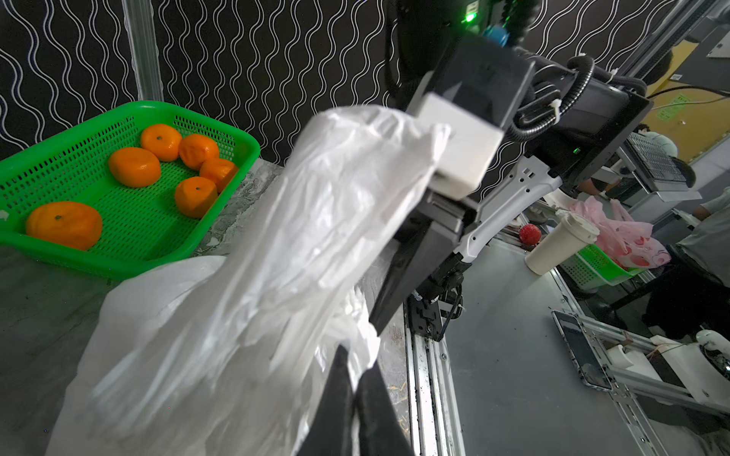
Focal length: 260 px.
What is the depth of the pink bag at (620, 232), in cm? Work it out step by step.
True span ~ 16.6 cm
Endpoints: (604, 252), (632, 219)
Span in the image = sqrt((632 - 604)**2 + (252 - 219)**2) = 43 px
Depth = focal length * true span / span in the image = 260 * 16.6 / 43 = 100.4 cm
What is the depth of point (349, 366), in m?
0.078
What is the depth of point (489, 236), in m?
0.455
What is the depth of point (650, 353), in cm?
70.1
